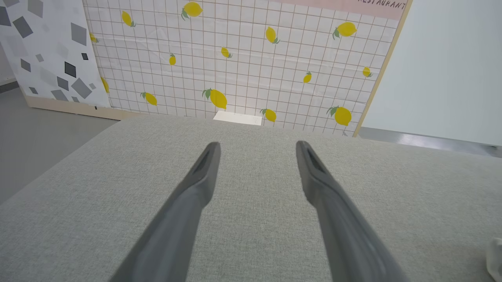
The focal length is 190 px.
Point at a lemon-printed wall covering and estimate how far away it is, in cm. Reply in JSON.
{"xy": [277, 61], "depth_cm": 77.5}
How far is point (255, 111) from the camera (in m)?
0.900
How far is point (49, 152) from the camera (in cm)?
78.1
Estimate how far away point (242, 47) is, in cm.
76.4
